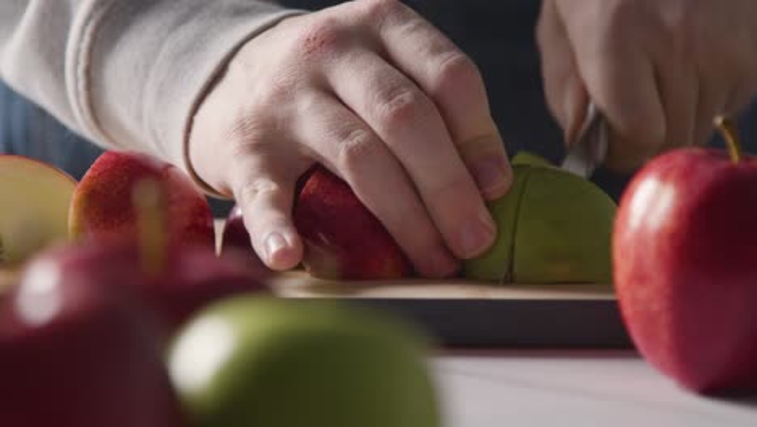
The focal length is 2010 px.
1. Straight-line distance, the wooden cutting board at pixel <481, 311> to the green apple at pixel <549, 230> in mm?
86mm
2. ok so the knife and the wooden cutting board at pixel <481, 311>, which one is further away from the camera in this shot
the knife
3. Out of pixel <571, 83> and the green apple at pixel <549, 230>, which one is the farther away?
pixel <571, 83>
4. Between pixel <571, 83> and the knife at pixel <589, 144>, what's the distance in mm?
57mm
